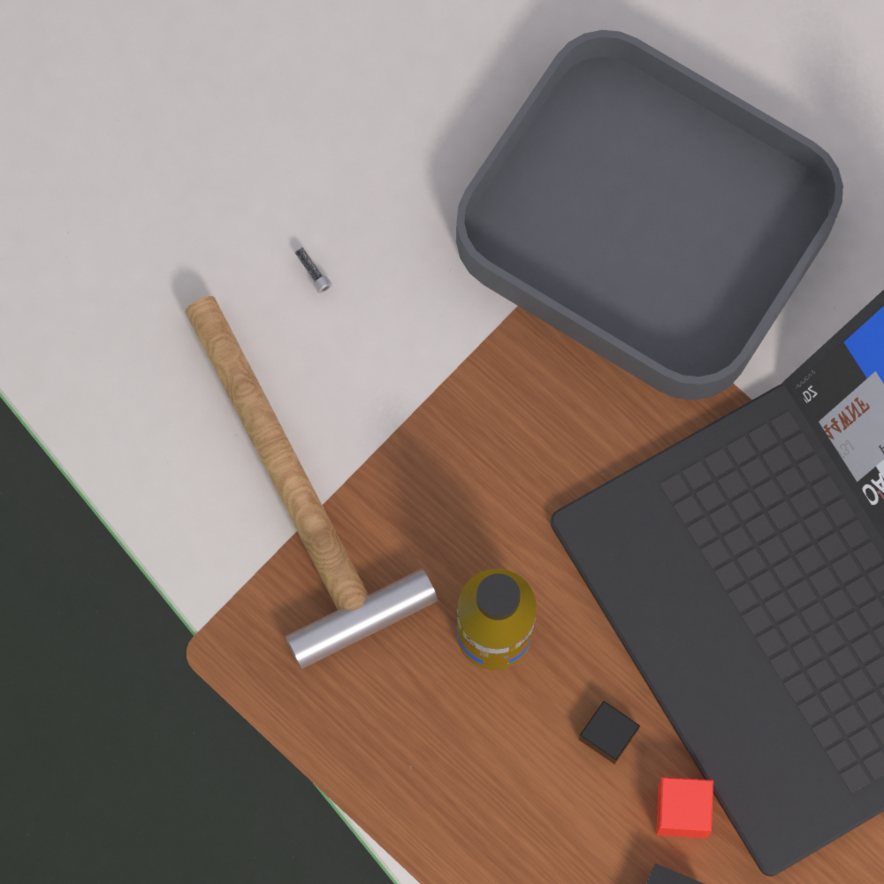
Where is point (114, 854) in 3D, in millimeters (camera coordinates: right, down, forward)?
(-306, 386, 2821)

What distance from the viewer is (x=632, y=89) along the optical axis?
2296mm

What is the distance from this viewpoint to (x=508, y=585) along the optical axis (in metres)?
2.066

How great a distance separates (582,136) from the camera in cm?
228.5

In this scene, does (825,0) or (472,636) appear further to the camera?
(825,0)

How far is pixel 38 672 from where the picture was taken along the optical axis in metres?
2.868

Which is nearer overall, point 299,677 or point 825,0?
point 299,677

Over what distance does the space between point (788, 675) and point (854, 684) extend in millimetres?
48

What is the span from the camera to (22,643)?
9.434 ft

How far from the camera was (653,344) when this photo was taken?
2.241m

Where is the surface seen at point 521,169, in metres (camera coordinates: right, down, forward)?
(0.060, -0.206, 2.278)

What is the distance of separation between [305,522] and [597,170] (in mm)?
354

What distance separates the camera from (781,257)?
226.0 cm

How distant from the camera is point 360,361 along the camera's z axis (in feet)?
7.346

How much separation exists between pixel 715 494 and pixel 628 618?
113mm

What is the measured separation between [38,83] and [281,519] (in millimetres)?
392
